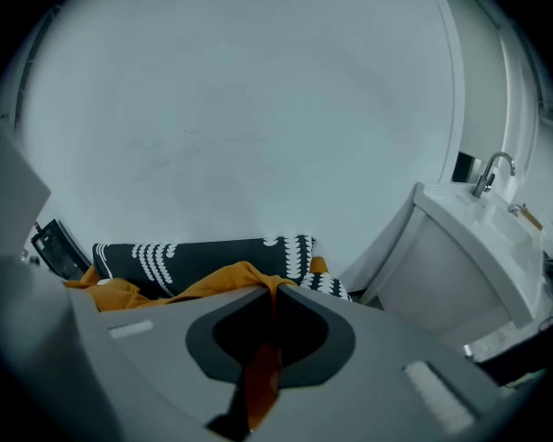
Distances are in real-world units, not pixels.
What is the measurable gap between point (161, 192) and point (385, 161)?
2.291 feet

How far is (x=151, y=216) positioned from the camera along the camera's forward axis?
41.9cm

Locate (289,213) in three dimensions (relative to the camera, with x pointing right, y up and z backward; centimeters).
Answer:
(3.9, 2.4, -41.6)

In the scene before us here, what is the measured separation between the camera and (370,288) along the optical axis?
688 mm

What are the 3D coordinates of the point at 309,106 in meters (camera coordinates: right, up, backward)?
(0.077, 0.260, -0.254)

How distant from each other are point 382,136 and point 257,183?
1.216 feet

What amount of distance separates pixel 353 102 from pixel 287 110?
0.536 ft

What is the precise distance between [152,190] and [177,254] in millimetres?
254

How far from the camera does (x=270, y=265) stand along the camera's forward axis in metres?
0.436

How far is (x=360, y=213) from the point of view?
16.44 inches

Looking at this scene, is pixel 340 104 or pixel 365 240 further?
pixel 365 240

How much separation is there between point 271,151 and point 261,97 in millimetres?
129

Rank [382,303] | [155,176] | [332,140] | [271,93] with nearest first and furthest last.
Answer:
[271,93] → [332,140] → [155,176] → [382,303]

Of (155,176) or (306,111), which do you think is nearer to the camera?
(306,111)

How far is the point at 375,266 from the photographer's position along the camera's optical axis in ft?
1.963

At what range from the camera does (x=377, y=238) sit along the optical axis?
1.595 feet

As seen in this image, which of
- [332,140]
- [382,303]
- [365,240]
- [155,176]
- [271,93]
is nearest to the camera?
[271,93]

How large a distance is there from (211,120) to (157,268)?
1.968 feet

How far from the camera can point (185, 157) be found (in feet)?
1.025

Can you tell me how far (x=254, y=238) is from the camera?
0.468m

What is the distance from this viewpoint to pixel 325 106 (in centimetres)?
25.2

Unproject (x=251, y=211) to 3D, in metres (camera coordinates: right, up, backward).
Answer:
(-0.077, 0.029, -0.410)

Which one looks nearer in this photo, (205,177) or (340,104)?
(340,104)
